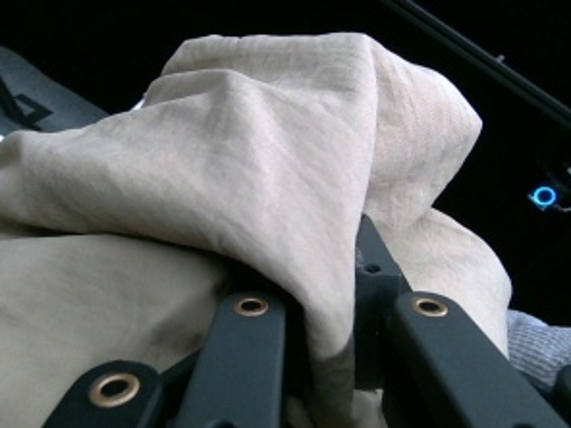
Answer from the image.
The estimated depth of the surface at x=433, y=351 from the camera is 6.1 centimetres.
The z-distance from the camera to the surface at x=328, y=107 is 9.3 centimetres.
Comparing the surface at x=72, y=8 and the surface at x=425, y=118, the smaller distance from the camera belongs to the surface at x=425, y=118.
